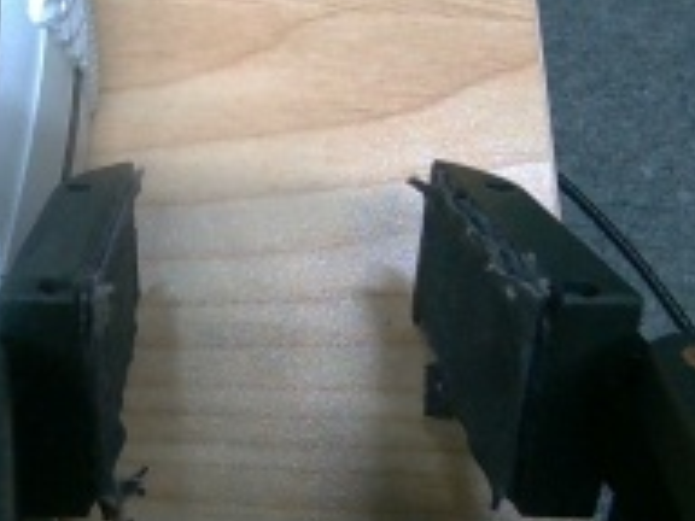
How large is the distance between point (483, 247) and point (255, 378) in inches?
1.67

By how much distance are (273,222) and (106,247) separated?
1.91 inches

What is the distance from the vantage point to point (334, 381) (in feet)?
0.37

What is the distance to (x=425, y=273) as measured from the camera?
0.339 feet

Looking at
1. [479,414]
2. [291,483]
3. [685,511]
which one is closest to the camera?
[685,511]

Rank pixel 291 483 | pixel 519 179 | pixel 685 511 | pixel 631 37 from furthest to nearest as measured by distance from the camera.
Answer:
pixel 631 37
pixel 519 179
pixel 291 483
pixel 685 511

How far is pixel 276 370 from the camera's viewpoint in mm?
111

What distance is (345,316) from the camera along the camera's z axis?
0.12 metres

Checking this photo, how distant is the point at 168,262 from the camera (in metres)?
0.12

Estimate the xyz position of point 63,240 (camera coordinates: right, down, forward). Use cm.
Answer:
(-2.8, -0.2, 7.4)

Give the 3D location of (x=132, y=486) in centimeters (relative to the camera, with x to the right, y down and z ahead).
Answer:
(-2.8, 2.9, 10.1)

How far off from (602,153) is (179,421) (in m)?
0.85

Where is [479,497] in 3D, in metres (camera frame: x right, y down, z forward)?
(0.016, 0.030, 0.108)

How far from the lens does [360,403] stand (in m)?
0.11

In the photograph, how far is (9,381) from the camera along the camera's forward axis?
6.2 cm

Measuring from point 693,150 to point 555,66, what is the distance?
0.17 metres

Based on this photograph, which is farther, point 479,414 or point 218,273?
point 218,273

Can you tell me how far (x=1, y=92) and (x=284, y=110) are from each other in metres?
0.05

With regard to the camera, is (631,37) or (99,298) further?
(631,37)

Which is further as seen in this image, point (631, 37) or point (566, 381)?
point (631, 37)

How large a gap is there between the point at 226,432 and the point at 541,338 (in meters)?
0.05

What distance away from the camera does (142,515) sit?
101 millimetres

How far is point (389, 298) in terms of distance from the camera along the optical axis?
0.12m
